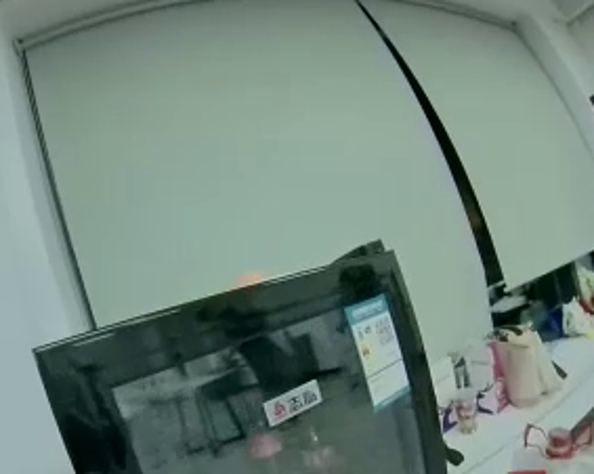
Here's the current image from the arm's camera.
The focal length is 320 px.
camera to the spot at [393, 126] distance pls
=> 161.4cm.
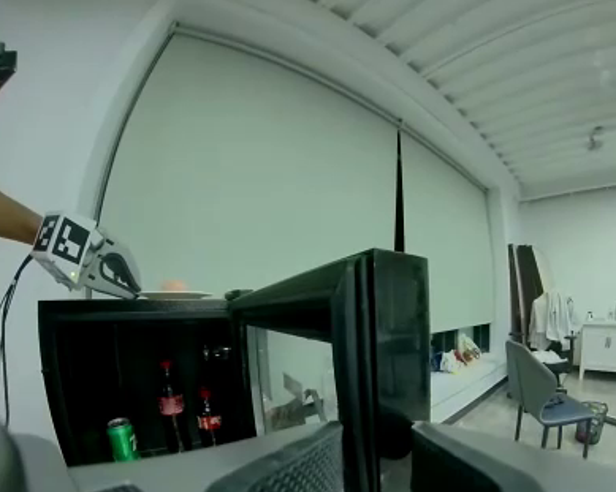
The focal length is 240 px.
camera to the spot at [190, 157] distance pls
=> 116.9cm.
